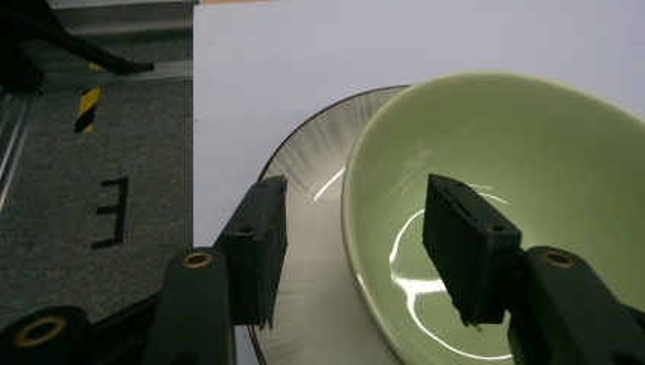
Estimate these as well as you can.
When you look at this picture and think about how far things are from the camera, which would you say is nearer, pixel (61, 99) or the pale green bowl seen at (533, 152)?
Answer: pale green bowl seen at (533, 152)
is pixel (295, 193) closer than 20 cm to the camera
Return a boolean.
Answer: True
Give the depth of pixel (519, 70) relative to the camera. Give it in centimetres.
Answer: 24.0
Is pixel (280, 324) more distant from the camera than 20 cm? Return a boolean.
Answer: False
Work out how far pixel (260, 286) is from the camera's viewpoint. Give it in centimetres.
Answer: 7.7
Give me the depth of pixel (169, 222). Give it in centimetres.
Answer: 83.2
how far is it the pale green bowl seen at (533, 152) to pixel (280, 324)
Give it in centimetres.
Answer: 12.6
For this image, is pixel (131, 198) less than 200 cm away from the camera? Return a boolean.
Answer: True
